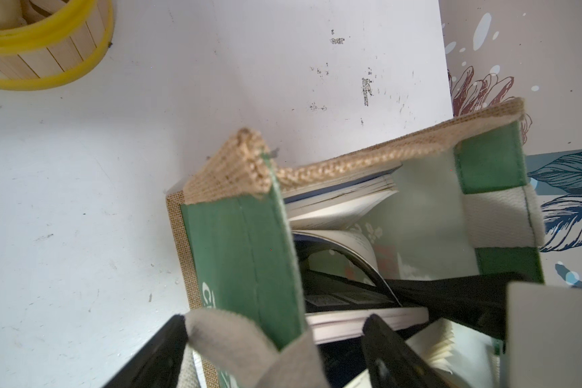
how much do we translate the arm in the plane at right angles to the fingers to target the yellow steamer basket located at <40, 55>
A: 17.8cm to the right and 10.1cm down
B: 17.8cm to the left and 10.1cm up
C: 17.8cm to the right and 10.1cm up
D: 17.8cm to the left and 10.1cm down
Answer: B: 17.8cm to the left and 10.1cm up
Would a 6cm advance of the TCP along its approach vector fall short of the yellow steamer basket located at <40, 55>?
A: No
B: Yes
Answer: B: Yes
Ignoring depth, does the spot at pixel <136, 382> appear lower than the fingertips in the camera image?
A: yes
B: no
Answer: A: yes
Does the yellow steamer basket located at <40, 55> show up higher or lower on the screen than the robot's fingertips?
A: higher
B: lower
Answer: A: higher
